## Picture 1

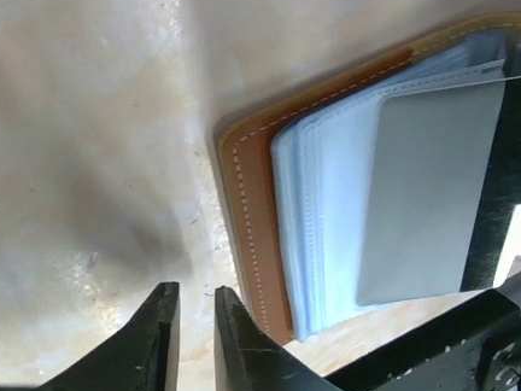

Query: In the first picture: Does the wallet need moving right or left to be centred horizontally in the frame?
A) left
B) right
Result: A
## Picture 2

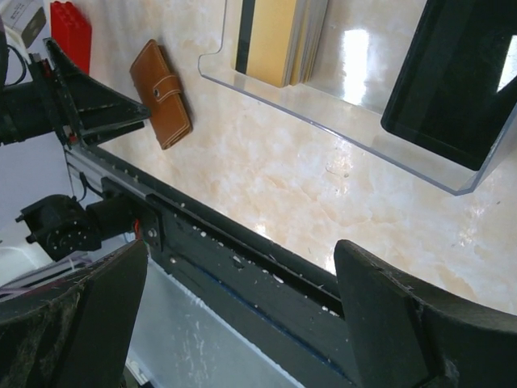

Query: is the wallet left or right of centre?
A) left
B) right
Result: A
